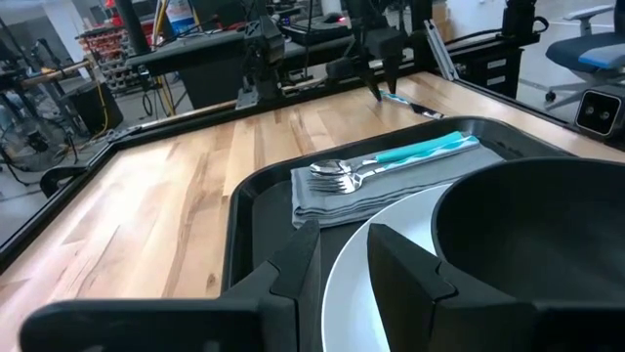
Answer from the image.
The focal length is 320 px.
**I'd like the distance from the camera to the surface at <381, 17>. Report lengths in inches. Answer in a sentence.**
I'd say 21.0 inches.

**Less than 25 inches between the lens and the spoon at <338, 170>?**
yes

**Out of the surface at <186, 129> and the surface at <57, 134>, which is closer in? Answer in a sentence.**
The surface at <186, 129> is the nearer one.

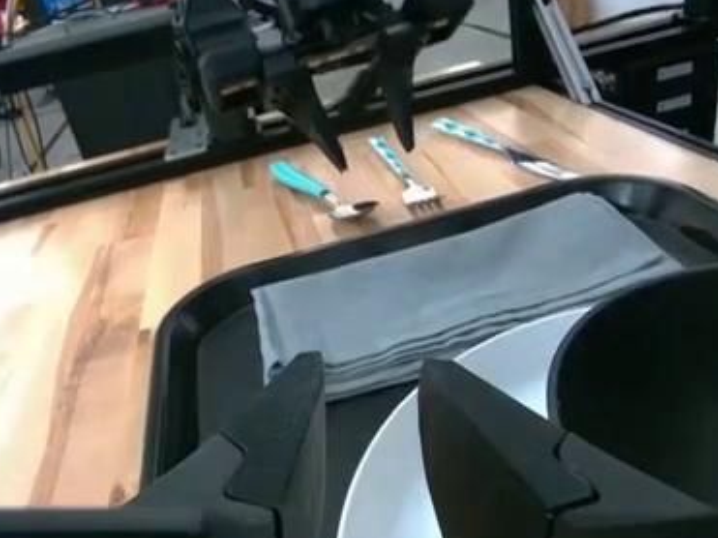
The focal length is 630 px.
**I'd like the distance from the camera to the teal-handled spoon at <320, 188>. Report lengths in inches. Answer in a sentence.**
I'd say 22.2 inches.

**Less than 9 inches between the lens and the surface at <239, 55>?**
no

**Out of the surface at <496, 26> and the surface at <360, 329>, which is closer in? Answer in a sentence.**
The surface at <360, 329> is the nearer one.

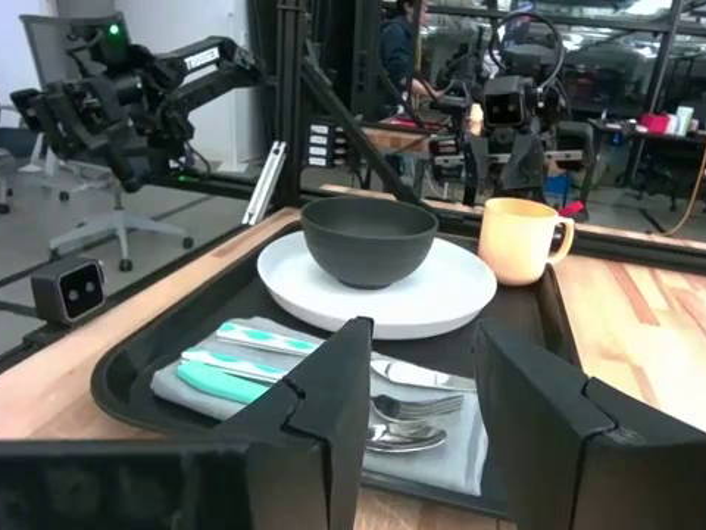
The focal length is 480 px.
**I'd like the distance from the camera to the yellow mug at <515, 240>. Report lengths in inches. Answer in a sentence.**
I'd say 21.5 inches.

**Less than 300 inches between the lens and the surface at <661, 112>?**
yes

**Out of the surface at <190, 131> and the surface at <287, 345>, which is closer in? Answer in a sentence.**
The surface at <287, 345> is the nearer one.

